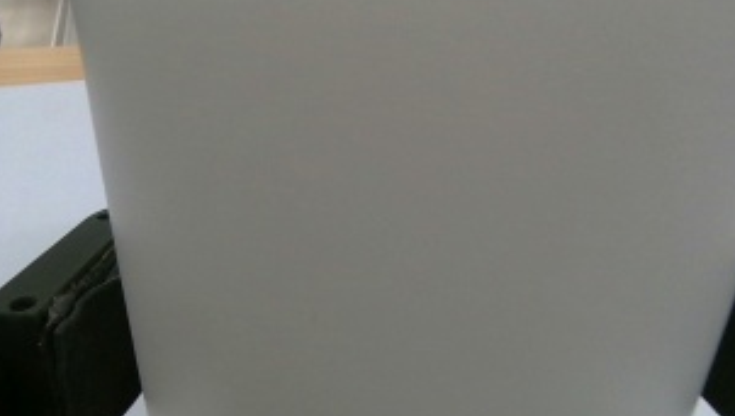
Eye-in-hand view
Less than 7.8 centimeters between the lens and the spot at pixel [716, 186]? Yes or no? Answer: yes
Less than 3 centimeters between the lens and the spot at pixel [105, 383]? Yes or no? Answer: no
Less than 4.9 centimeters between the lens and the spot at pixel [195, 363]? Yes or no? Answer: no
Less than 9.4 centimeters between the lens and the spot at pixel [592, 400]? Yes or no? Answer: yes
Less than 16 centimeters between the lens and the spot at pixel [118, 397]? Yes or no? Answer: yes
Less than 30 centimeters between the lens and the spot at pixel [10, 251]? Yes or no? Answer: yes
